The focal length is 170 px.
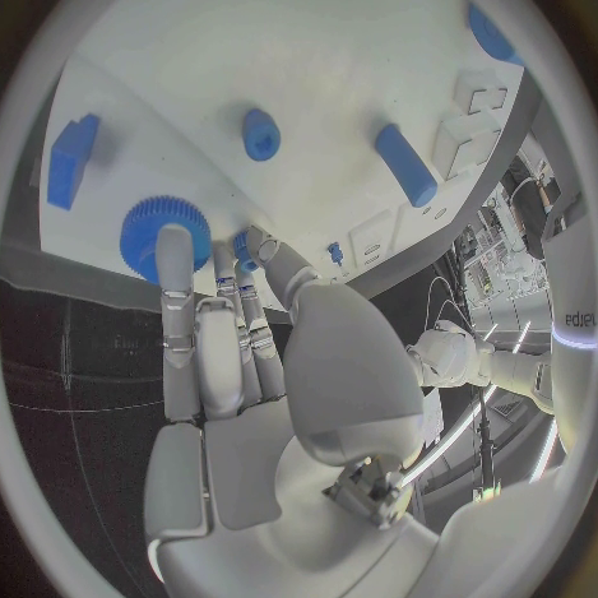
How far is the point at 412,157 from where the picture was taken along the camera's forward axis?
6.4cm

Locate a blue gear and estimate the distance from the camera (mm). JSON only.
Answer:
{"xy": [145, 225], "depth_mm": 65}

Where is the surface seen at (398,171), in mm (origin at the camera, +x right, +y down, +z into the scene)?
(51, -52, 70)

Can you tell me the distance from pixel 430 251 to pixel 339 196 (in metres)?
0.453

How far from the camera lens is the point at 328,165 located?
3.37 inches

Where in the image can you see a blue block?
(70,160)

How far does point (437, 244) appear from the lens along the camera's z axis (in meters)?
0.364

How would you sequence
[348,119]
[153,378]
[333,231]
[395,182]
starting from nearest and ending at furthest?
1. [348,119]
2. [395,182]
3. [333,231]
4. [153,378]

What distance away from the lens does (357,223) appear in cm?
17.1

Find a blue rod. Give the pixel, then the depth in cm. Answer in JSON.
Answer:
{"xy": [404, 165], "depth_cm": 6.6}

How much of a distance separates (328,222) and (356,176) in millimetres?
51

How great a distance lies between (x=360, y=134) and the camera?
0.234 ft

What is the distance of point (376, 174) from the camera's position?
0.332ft

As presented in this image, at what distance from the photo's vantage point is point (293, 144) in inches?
2.69

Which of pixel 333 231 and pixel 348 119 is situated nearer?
pixel 348 119

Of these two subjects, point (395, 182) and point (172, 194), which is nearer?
point (172, 194)

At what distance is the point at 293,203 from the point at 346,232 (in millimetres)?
92

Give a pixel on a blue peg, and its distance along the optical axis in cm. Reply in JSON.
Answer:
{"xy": [262, 134], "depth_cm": 4.7}

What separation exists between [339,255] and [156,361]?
714 mm

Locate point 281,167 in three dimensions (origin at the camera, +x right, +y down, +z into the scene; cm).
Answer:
(-0.9, -5.4, 7.7)

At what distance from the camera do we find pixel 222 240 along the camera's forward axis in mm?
122
